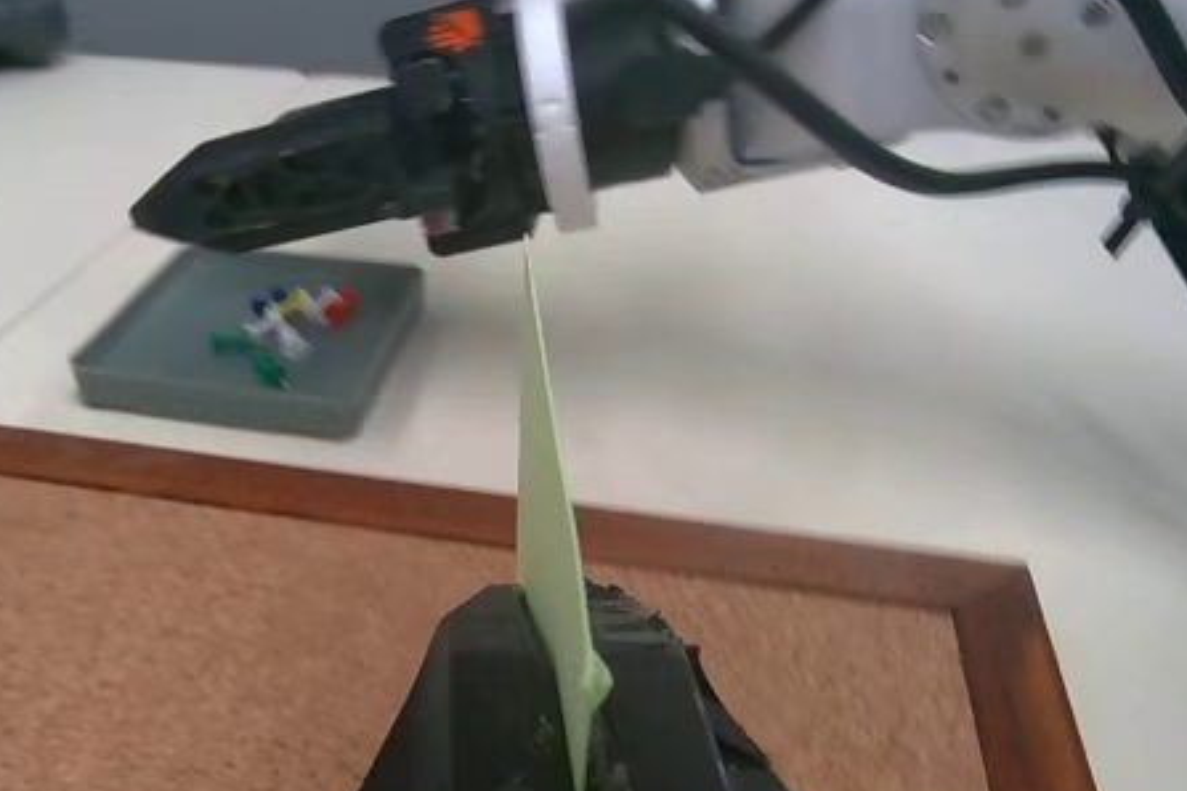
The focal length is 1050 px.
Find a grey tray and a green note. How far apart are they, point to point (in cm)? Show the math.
Grey tray: pixel (150, 362), depth ≈ 31.9 cm
Green note: pixel (588, 688), depth ≈ 7.0 cm
Offset across the image ≈ 11.9 cm
Depth offset = 31.9 - 7.0 = 24.9 cm
Distance = √(offset across the image² + depth offset²) = √(11.9² + 24.9²) = 27.6 cm
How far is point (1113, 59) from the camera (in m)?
0.22
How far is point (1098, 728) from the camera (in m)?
0.21
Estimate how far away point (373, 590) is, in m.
0.23
